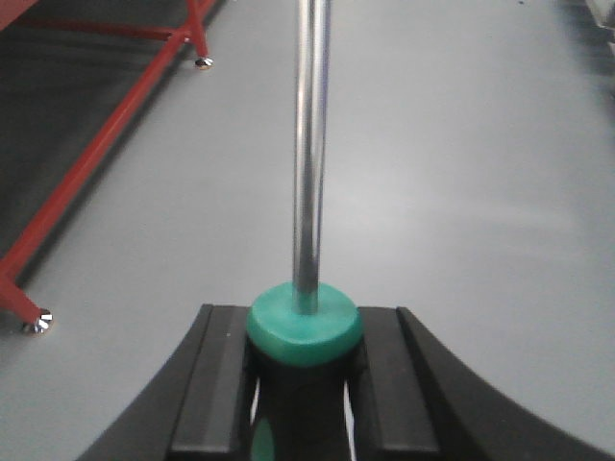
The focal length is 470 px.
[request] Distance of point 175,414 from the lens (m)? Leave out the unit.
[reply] 0.08
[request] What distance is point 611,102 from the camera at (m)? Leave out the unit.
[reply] 1.94
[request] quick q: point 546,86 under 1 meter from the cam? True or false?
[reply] False
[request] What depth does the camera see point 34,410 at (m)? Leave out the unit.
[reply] 1.20
